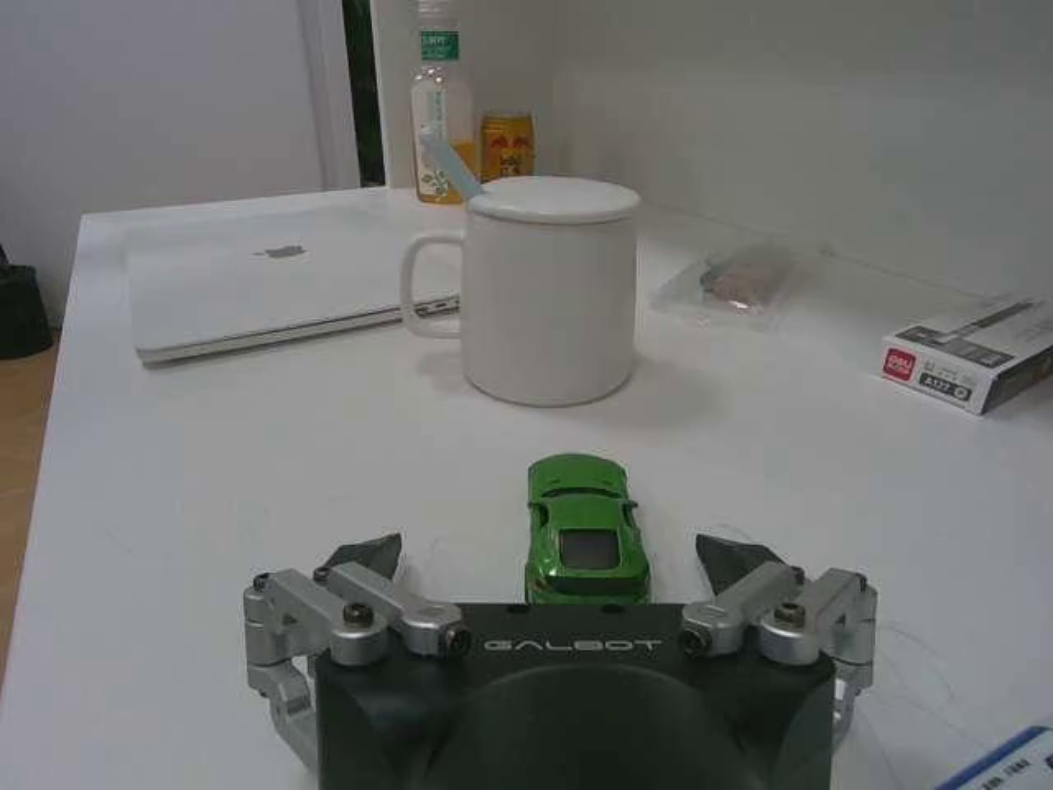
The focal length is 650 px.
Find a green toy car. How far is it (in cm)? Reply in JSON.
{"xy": [586, 558], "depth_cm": 19.2}
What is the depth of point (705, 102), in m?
0.645
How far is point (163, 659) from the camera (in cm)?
18.5
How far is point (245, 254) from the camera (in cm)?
50.4
